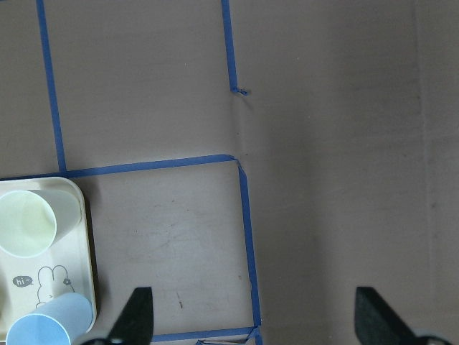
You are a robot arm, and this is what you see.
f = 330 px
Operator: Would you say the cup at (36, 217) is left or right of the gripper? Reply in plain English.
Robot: The cup at (36, 217) lies to the gripper's left.
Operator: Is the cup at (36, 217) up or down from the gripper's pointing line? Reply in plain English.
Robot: In the gripper frame, pointing straight at the cup at (36, 217) requires the gripper to move down.
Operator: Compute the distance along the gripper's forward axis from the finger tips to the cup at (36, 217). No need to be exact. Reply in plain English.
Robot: To be level with the cup at (36, 217), the gripper must still advance 0.29 m.
